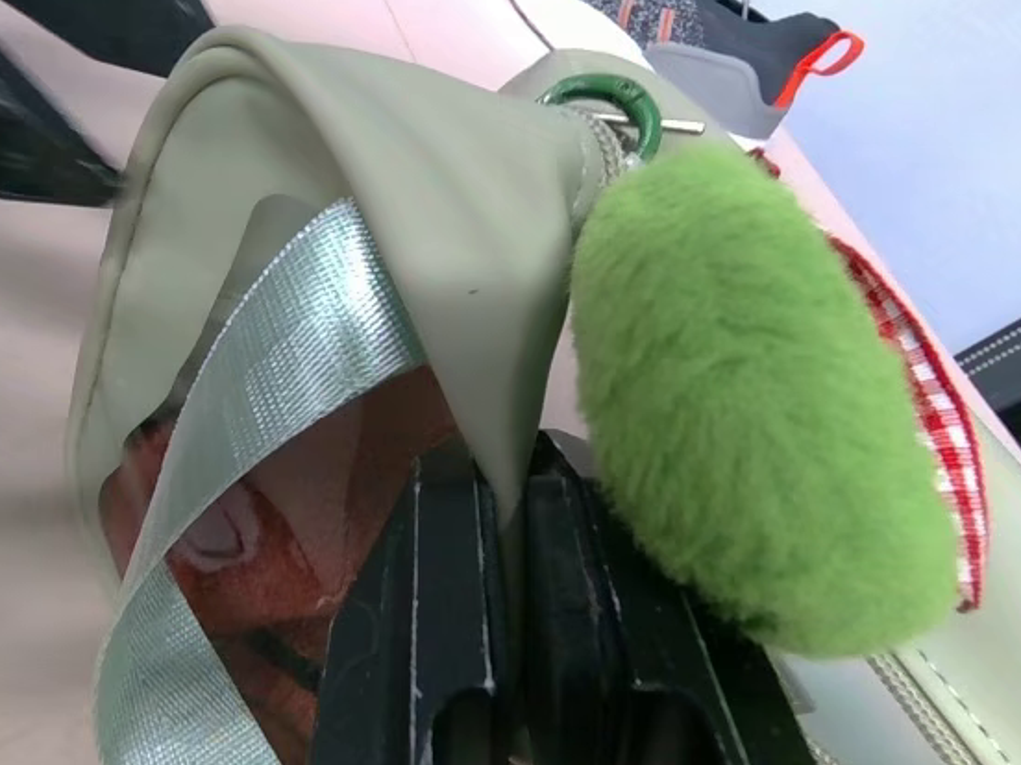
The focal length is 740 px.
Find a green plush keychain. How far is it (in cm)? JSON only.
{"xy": [755, 429], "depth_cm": 5.6}
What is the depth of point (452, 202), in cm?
7.9
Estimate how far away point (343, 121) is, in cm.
8.1
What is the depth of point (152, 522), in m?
0.09
